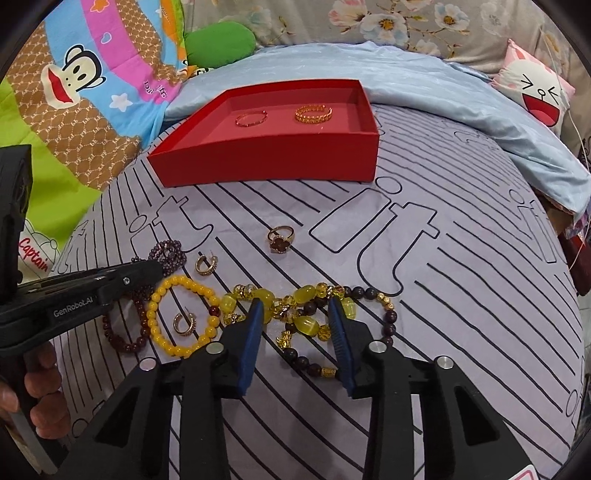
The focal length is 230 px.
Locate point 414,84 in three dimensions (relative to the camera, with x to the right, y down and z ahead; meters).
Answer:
(0.242, -0.339, 0.336)

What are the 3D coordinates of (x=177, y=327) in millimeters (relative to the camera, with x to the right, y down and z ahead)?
(-84, 55, 140)

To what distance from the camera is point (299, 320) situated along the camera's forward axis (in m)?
0.127

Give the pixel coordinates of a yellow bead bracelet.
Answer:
(181, 314)

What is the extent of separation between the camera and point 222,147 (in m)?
0.187

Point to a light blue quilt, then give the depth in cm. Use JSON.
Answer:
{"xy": [406, 81], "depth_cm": 34.6}

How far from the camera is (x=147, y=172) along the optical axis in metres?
0.280

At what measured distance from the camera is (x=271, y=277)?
0.156 metres

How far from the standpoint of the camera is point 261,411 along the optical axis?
0.105 meters

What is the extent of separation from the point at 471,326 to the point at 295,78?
49.3cm

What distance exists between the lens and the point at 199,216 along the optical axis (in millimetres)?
202

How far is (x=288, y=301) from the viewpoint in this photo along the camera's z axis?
0.447 ft

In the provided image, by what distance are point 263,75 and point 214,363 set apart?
0.581m

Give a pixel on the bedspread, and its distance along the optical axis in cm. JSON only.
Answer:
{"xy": [443, 277], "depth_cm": 13.7}

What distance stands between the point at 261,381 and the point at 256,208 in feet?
0.456

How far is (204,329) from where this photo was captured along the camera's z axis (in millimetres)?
137

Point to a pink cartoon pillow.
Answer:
(536, 92)

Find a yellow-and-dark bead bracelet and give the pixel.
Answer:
(314, 310)

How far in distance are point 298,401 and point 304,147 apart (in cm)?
18.4

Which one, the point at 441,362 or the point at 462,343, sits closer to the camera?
the point at 441,362

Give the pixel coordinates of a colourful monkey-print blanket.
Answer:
(74,92)

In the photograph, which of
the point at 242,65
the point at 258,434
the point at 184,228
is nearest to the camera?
the point at 258,434

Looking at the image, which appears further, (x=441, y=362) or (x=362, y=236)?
(x=362, y=236)
